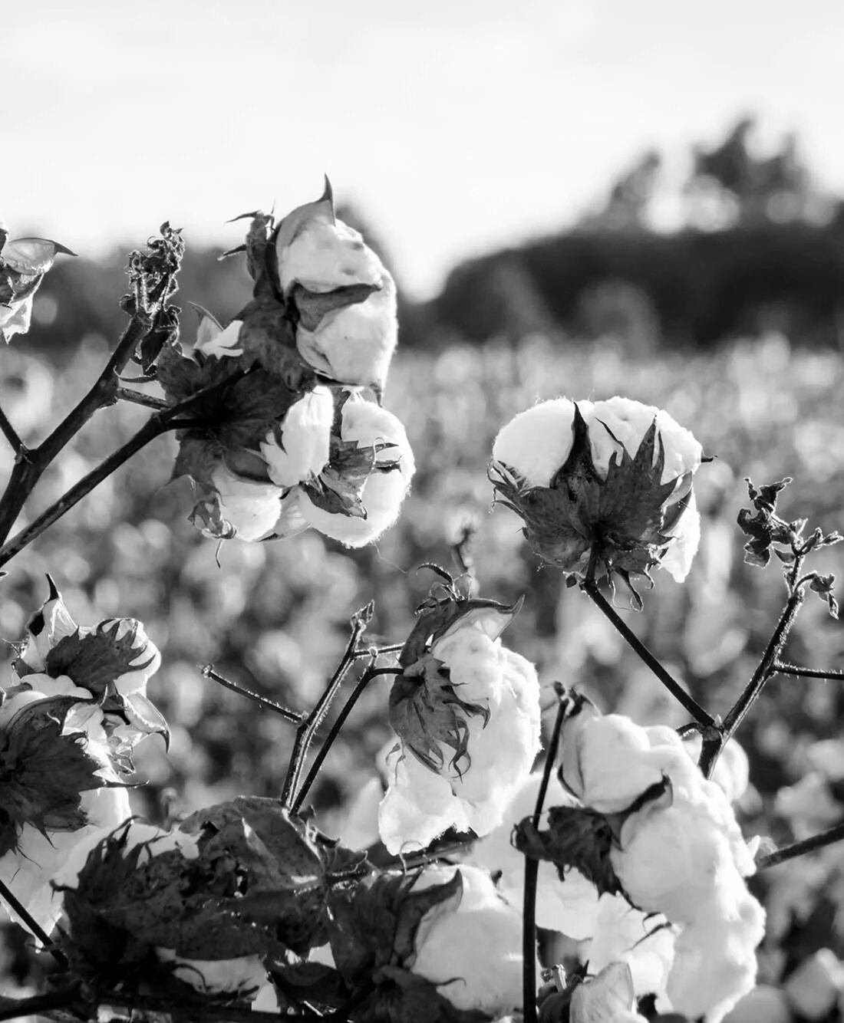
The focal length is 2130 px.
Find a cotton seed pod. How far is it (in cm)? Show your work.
Pixel: (459, 735)
Edge pixels: (422, 846), (499, 615)
Size in pixels = sqrt((499 - 422)^2 + (846 - 615)^2) = 243 px
True size ≈ 8.0 cm
Distance from the camera = focal length * true size / size in pixels = 2130 * 8.0 / 243 = 70.1 cm
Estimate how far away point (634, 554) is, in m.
0.736
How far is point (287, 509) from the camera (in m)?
0.747
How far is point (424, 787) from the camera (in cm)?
71.8
